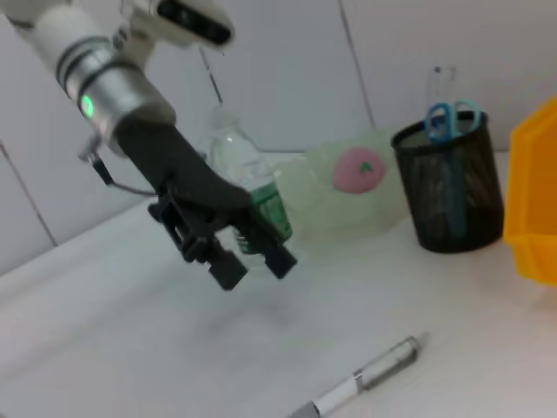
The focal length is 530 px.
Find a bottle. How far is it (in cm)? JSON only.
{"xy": [237, 160], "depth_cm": 51.6}
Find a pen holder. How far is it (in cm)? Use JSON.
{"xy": [449, 178], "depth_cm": 44.0}
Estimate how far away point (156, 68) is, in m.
0.998
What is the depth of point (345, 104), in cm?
80.7
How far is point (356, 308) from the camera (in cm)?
43.8
